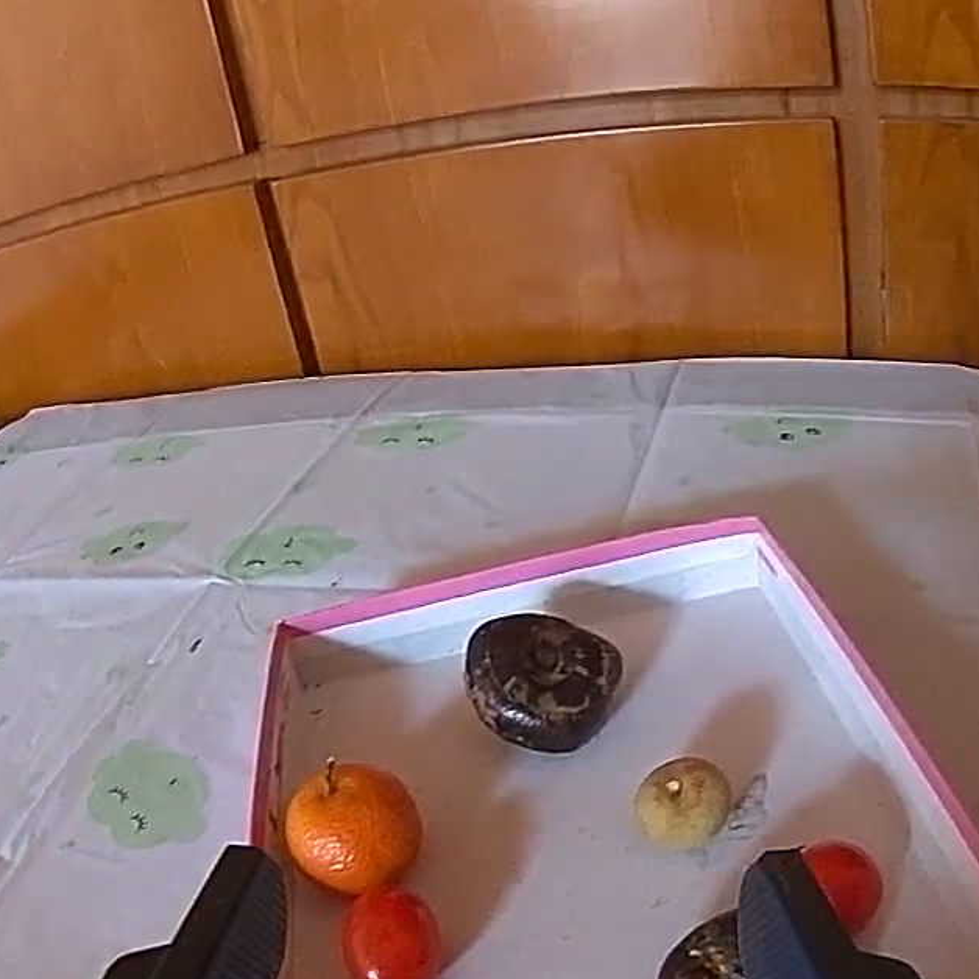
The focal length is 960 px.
Turned upside down by a half turn, would the image show the small beige fruit at (685, 802) in its right half? No
If the robot finishes with the small beige fruit at (685, 802) and moves on to the round orange fruit at (346, 822), is its sideways motion in the image to the left or right? Left
